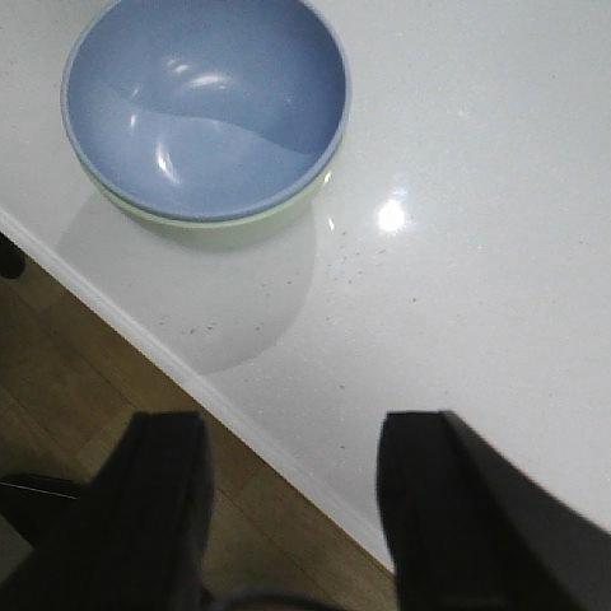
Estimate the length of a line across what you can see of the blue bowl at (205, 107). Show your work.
Real size ≈ 13.3 cm
Edges: (63, 111), (346, 111)
Size in the image = 346 − 63 = 283 px
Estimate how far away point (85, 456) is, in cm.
106.6
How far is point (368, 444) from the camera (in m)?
0.299
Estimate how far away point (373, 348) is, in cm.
32.1
